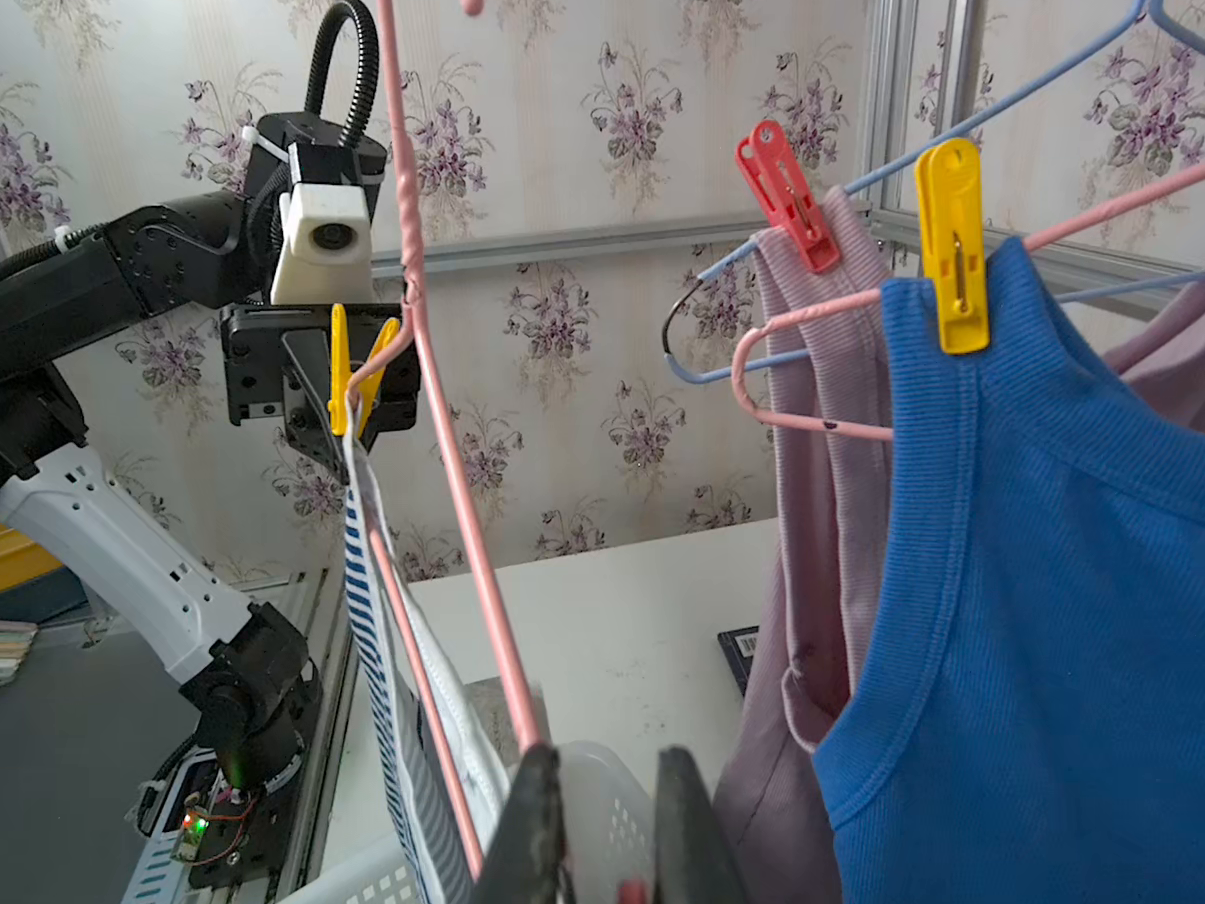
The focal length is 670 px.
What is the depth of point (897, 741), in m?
0.255
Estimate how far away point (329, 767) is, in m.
0.637
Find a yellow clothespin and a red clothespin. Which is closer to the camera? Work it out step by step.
Yellow clothespin: at (950, 163), depth ≈ 19.6 cm
Red clothespin: at (763, 154), depth ≈ 25.7 cm
Depths: 19.6 < 25.7
Answer: yellow clothespin
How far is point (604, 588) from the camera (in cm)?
84.4
